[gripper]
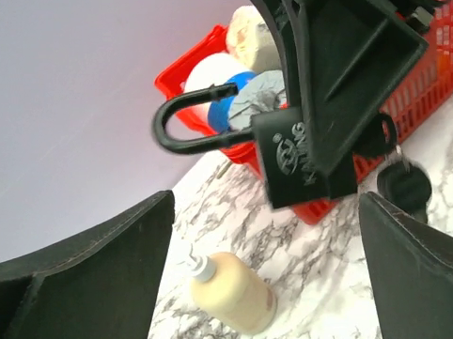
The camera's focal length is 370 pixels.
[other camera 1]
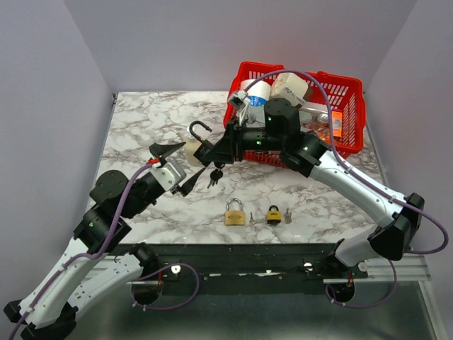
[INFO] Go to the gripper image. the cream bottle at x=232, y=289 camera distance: 44.8 cm.
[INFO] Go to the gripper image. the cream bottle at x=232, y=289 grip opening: 7.6 cm.
